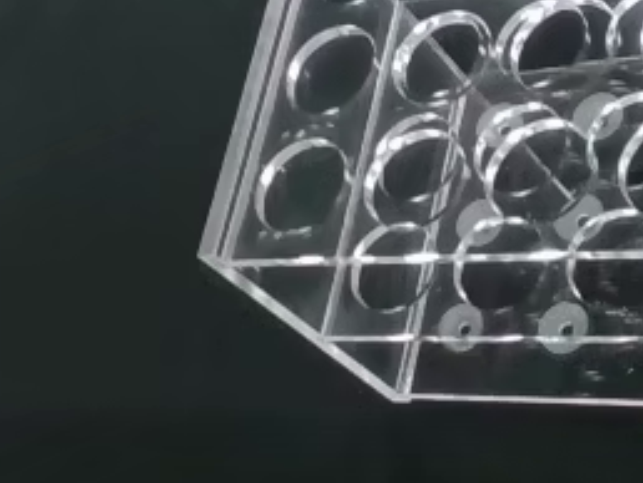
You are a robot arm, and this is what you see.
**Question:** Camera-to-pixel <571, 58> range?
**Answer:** 33.7 centimeters

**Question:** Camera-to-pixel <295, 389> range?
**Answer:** 34.9 centimeters

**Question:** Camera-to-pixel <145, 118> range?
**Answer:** 41.6 centimeters

